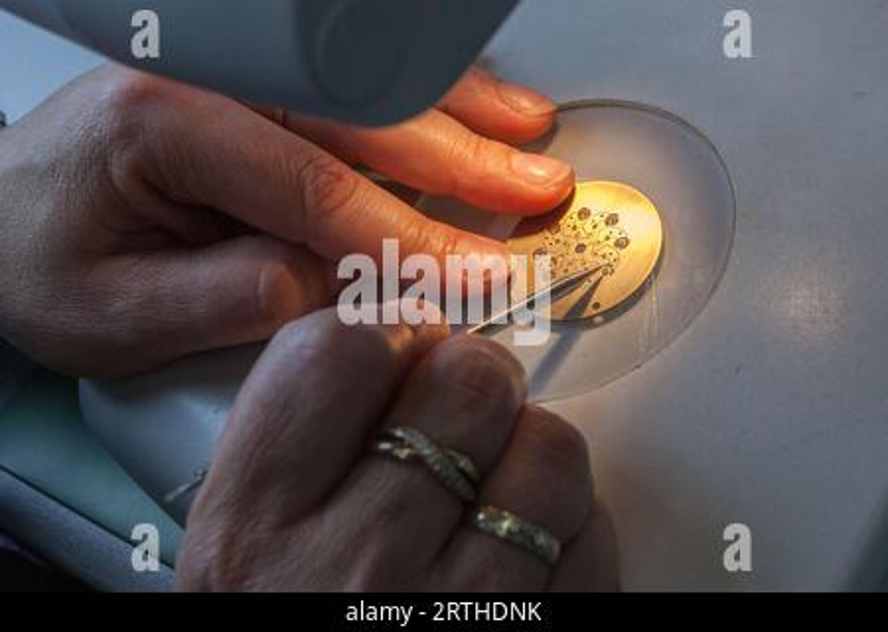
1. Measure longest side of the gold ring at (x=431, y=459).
0.8 in
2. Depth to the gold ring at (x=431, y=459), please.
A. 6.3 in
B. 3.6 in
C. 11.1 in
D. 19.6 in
C. 11.1 in
